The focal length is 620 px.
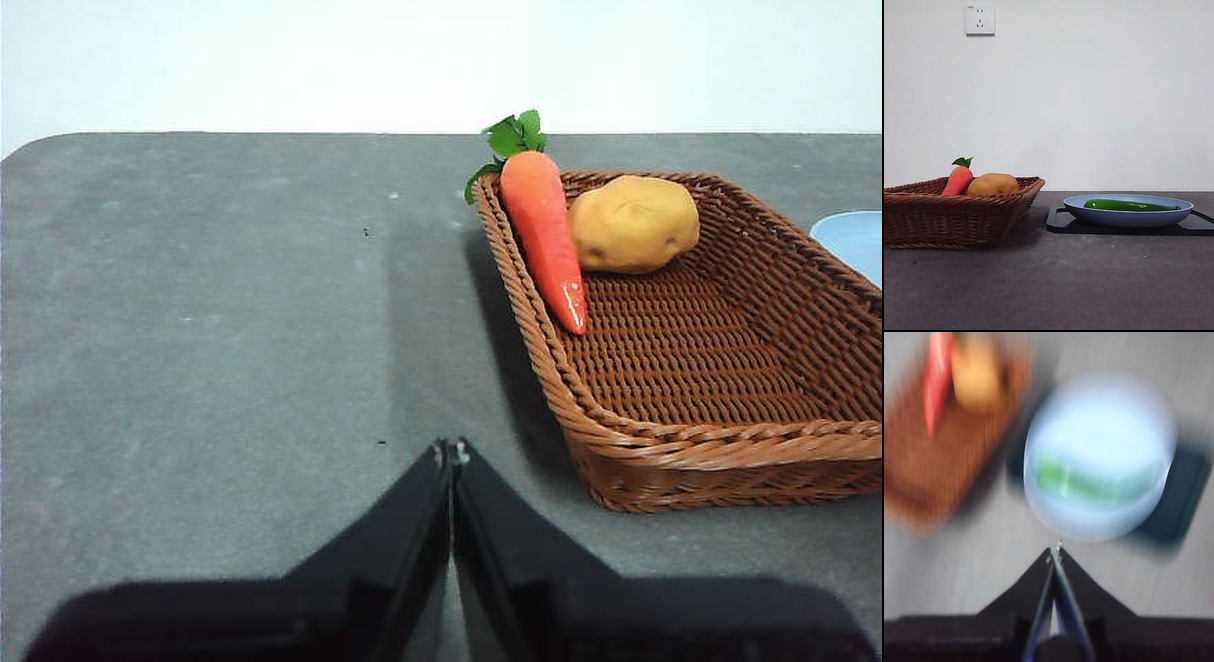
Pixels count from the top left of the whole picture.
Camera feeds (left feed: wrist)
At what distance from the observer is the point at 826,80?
2.540 feet

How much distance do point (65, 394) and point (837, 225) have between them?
0.535 meters

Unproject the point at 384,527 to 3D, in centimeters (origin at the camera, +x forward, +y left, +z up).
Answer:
(9.1, 1.0, -2.8)

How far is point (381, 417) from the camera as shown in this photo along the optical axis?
317 millimetres

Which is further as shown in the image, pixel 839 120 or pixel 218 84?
pixel 839 120

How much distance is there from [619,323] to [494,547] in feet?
1.038

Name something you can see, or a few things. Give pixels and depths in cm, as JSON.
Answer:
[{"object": "carrot", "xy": [540, 228], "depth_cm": 39.1}, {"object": "wicker basket", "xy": [648, 447], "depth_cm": 21.8}, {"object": "potato", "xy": [635, 222], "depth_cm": 40.1}]

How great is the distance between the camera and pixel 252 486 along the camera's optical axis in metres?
0.274

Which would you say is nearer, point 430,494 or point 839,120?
point 430,494

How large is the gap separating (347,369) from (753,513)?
0.212 metres

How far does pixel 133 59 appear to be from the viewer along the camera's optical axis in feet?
2.143

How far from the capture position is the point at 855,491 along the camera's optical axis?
270 mm

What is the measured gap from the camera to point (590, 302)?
1.321ft

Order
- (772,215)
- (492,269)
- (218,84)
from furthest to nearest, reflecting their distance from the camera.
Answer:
(218,84) → (492,269) → (772,215)

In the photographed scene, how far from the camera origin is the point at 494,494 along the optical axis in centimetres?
10.2

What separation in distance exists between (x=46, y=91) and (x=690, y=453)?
0.733 metres

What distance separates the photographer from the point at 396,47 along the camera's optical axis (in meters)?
0.684

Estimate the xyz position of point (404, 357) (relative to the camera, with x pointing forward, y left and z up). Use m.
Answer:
(0.361, 0.027, -0.015)
